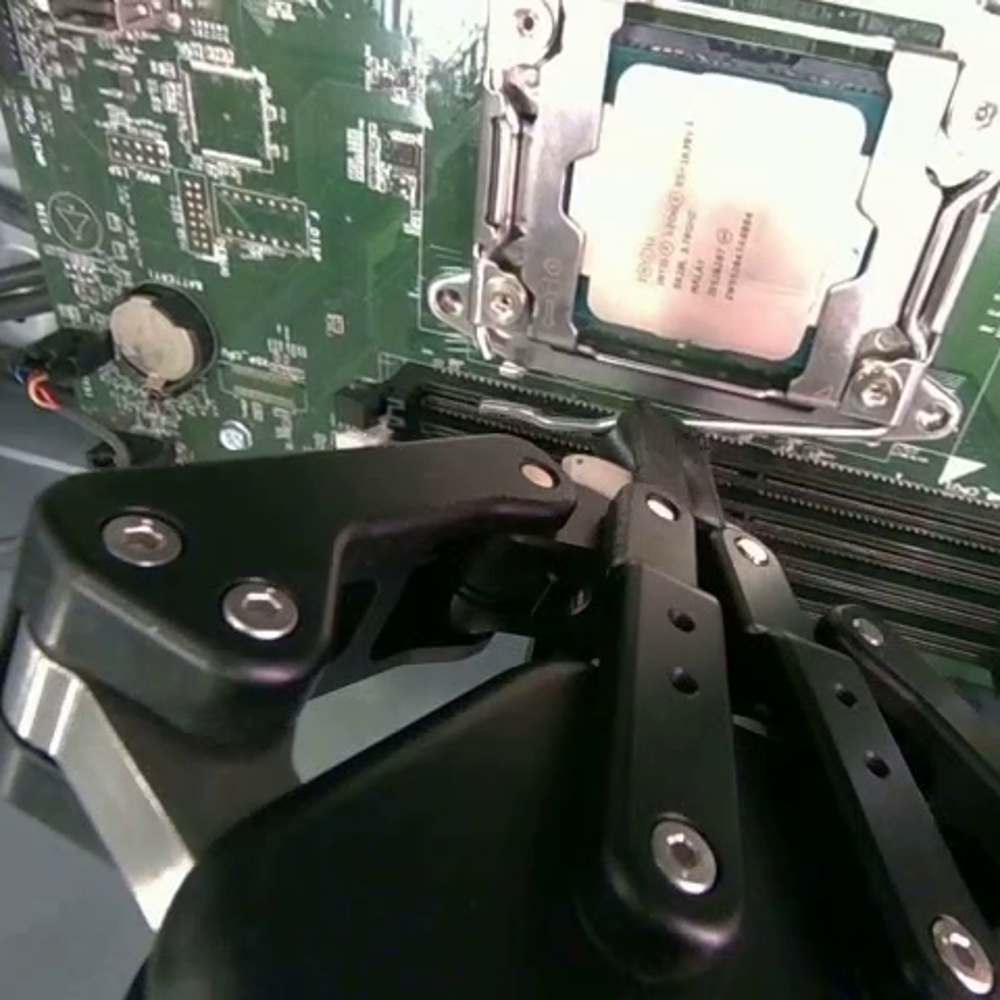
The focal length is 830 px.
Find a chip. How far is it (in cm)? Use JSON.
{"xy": [717, 213], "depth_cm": 13.5}
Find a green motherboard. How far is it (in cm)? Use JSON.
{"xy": [259, 157], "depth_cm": 15.6}
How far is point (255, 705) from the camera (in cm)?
6.7
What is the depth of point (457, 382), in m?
0.172
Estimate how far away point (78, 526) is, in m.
0.069
